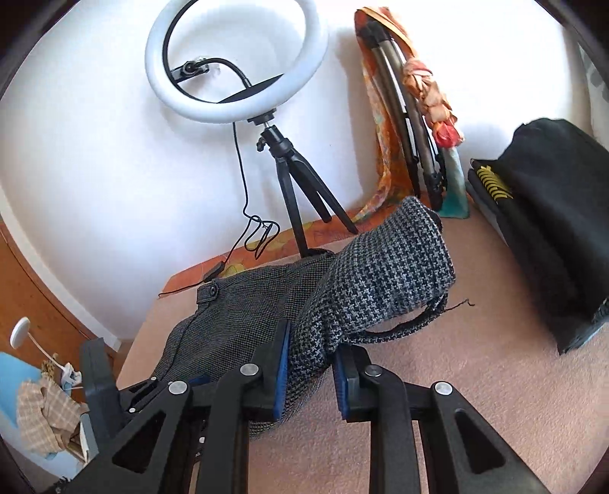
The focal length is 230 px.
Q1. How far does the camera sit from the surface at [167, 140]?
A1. about 0.348 metres

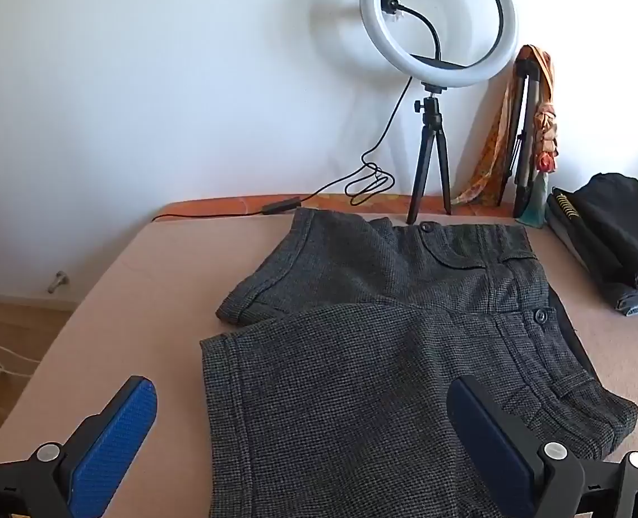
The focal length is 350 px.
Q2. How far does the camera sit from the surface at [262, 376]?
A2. about 0.279 metres

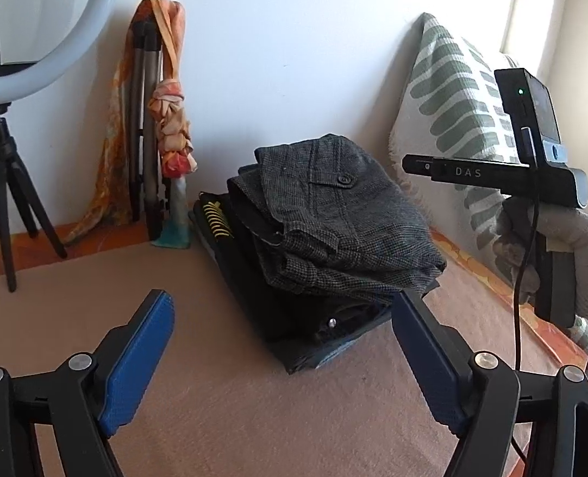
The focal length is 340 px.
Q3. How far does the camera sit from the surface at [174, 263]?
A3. about 0.422 metres

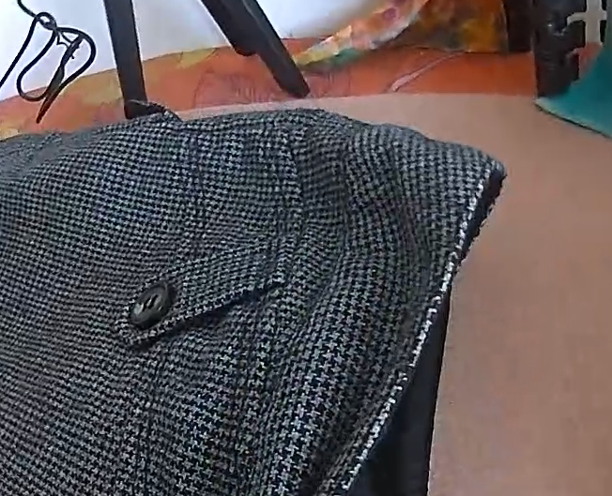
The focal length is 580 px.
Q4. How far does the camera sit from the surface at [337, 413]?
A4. about 0.127 metres

